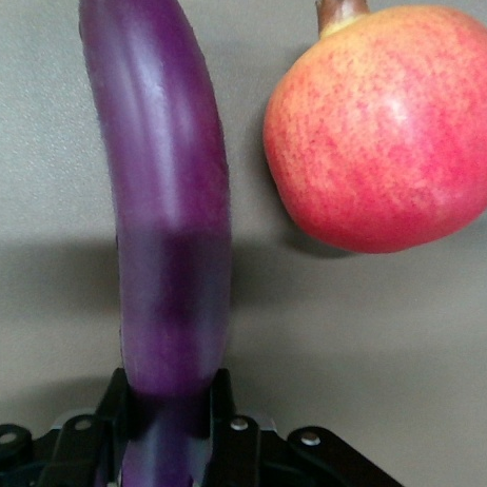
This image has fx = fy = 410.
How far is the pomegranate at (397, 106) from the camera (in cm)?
12.3
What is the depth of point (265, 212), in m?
0.17
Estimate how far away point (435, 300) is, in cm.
19.3
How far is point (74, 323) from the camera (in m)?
0.16
